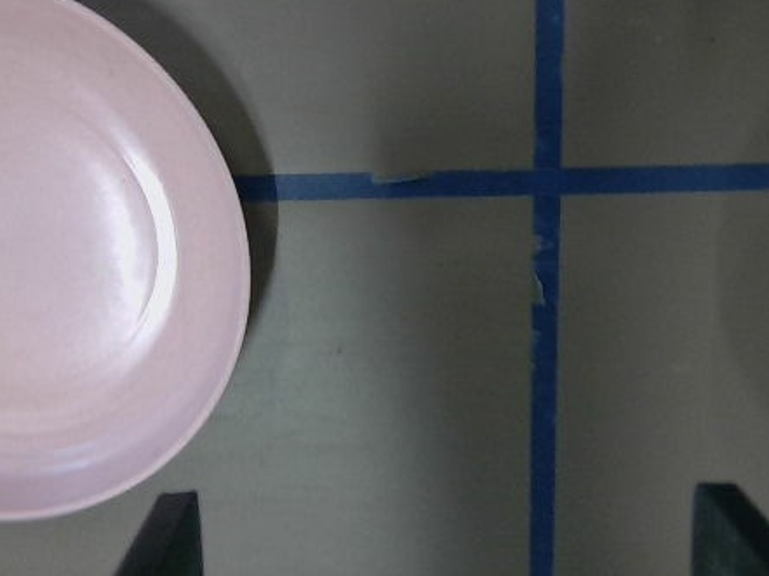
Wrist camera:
Tell me how much farther the gripper must advance to line up with the pink plate @ (35, 267). (in cm) Digits only.
14
To get the tool pointing straight at the pink plate @ (35, 267), which way do I go and by how much (cm)? Digits only. Positive means right and down.
[-14, -2]
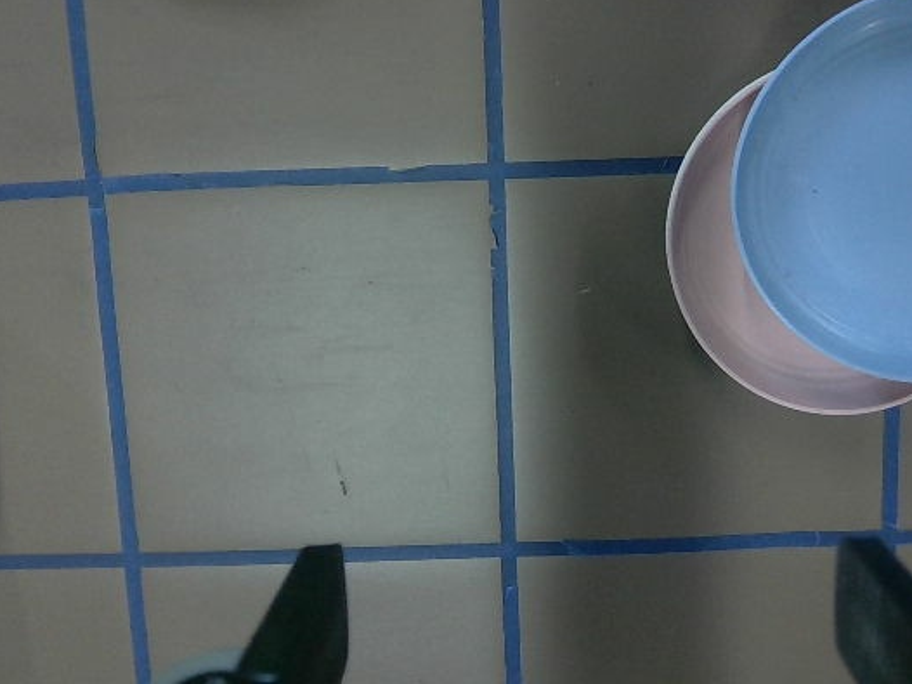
Tell me how much farther the gripper must advance to line up with the light blue plate @ (902, 188). (in cm) Digits only.
29
To get the tool pointing straight at the light blue plate @ (902, 188), which way do I go and by how much (cm)? Digits only. Use signs: + is right and down.
[+19, -7]
